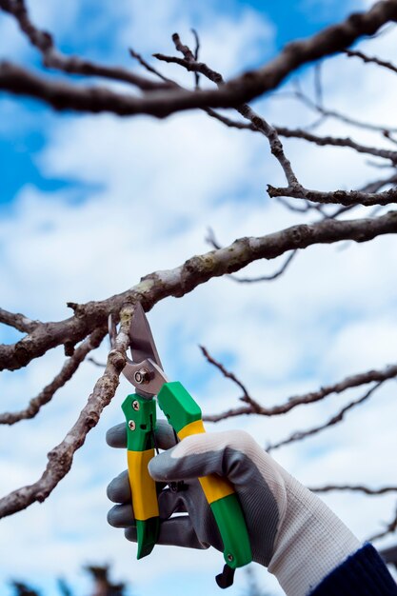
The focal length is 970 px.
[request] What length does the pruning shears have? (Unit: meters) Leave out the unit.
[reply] 0.207
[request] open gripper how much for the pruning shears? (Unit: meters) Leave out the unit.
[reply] 0.059
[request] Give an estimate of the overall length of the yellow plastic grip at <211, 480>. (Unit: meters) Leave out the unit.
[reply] 0.054
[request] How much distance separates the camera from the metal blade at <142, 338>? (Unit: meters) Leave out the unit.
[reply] 0.704
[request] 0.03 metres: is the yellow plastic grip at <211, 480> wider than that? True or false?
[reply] False
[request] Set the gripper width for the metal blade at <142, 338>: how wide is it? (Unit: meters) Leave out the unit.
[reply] 0.016
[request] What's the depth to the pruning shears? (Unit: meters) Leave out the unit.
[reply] 0.666
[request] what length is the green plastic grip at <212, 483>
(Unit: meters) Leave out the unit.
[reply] 0.129
